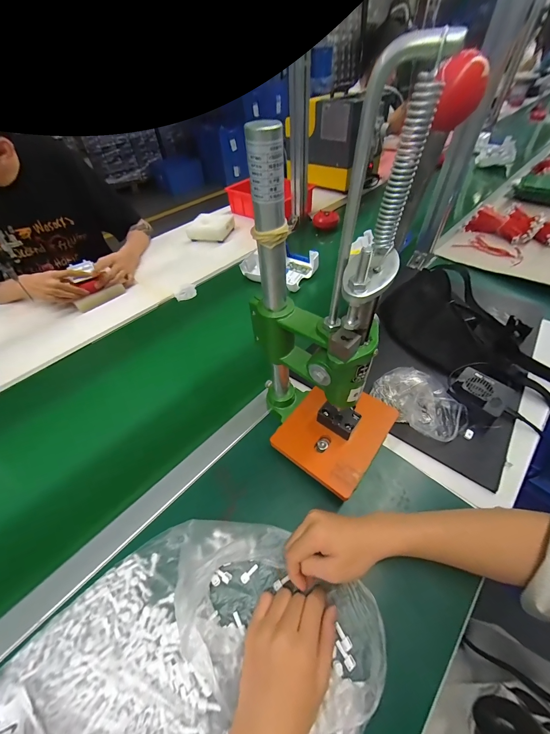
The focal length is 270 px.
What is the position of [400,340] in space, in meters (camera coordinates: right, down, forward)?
(0.257, -0.055, 0.555)

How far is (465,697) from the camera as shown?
24.1 centimetres

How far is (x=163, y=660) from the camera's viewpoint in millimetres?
286

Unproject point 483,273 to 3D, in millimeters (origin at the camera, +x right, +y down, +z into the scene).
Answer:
(552, -247, 717)

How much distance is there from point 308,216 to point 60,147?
0.746 meters

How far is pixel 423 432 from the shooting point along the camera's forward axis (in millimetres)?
411

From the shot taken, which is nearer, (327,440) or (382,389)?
(327,440)

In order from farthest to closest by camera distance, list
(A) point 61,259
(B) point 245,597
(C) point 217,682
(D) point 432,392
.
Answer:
1. (A) point 61,259
2. (D) point 432,392
3. (B) point 245,597
4. (C) point 217,682

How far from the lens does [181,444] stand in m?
0.715

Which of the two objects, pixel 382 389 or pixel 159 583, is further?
pixel 382 389

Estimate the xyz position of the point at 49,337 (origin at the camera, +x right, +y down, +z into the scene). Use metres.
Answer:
(-0.537, -0.071, 0.644)

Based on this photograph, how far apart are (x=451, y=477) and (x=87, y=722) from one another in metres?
0.481

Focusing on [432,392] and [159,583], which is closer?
[159,583]

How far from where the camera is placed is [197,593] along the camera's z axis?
287mm

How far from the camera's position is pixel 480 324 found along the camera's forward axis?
527 mm

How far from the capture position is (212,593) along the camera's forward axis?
12.81 inches

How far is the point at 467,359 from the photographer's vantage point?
1.685 ft

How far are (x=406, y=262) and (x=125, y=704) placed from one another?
927mm

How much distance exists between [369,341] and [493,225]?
88.7 centimetres

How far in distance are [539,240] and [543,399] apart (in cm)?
63.0

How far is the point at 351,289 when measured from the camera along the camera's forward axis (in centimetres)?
19.3

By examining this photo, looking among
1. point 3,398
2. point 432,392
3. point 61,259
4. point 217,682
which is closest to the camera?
point 217,682

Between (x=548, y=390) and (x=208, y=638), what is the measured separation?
613 millimetres
